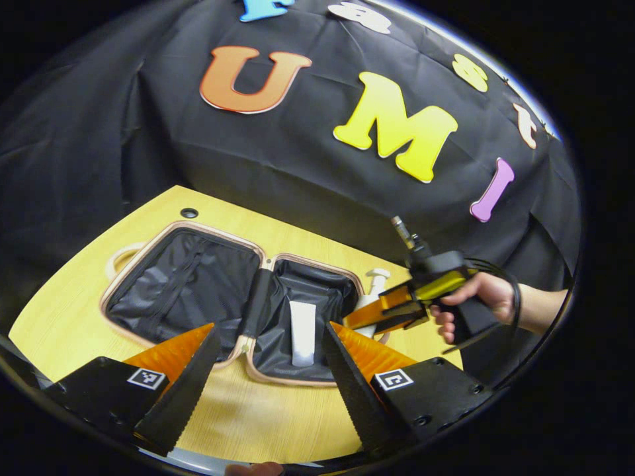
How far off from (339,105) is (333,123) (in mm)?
64

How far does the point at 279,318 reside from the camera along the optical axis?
13.37 inches

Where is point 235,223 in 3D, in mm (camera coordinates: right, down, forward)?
(-227, -48, 547)

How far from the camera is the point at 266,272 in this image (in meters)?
0.341

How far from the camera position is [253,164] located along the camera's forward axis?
53.0 cm

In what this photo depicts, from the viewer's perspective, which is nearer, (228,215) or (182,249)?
(182,249)

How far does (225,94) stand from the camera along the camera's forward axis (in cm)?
39.7

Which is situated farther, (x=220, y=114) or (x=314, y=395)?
(x=220, y=114)

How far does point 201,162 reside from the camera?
51.5cm

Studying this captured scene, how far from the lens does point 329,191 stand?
58.1 cm

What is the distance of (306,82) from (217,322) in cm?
62.1

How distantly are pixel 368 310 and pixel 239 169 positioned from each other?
516 mm

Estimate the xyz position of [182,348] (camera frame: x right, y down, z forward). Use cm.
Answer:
(-7.2, 7.1, 8.3)

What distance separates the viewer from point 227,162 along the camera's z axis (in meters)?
0.521

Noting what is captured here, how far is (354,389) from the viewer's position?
0.243 feet

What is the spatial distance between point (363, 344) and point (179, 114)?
707mm

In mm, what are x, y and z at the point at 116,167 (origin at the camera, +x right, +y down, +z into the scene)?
(-600, -259, 380)

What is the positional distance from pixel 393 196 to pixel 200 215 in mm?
553

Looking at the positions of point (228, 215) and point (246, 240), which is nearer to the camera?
point (246, 240)

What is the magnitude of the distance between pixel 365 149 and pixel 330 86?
216 millimetres

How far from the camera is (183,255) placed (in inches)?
12.10
